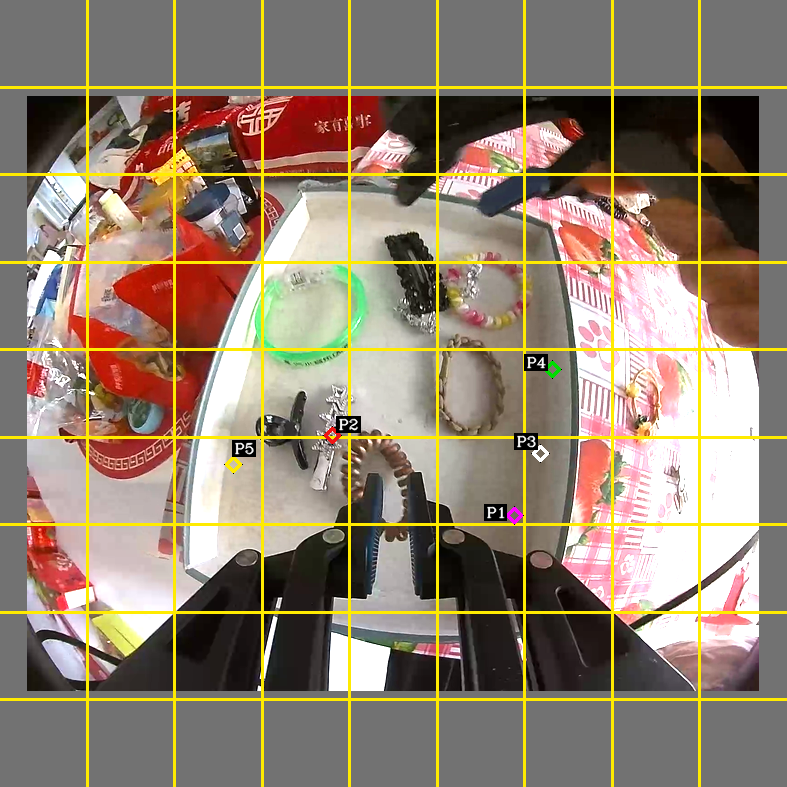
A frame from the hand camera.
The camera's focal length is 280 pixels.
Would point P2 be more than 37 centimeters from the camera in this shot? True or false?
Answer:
False.
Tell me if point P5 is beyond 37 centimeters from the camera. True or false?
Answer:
False.
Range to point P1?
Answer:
15.3 centimeters.
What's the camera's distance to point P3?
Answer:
15.9 centimeters.
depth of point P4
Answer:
16.3 centimeters.
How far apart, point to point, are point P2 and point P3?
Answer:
12.7 centimeters.
